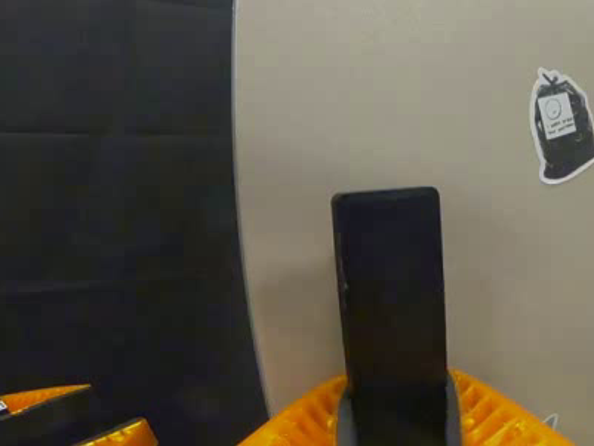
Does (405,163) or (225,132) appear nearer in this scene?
(405,163)

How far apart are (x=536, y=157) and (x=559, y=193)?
0.060 feet

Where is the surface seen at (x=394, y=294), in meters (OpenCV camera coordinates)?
(0.025, 0.022, 0.123)

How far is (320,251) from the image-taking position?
5.38 inches

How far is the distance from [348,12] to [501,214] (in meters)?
0.09

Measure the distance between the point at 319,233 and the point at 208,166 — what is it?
48.1 centimetres

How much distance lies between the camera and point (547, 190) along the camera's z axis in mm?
152

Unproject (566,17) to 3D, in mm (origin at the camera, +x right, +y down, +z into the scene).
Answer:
(103, -90, 147)

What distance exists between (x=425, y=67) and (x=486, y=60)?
2.5cm

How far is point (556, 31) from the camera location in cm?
14.7

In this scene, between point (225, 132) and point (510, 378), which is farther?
point (225, 132)

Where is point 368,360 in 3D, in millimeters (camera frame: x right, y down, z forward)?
(18, 43, 124)

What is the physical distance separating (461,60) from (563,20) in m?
0.06

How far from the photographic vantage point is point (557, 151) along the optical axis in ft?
0.50

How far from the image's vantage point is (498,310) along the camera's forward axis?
0.15 m

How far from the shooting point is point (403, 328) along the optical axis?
12.4 cm

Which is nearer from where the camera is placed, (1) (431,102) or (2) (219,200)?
(1) (431,102)

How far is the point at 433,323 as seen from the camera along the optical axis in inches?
4.91

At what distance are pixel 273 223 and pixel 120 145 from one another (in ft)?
1.47

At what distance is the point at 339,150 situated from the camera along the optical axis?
0.443 feet

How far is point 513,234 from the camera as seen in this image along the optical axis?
0.497 ft
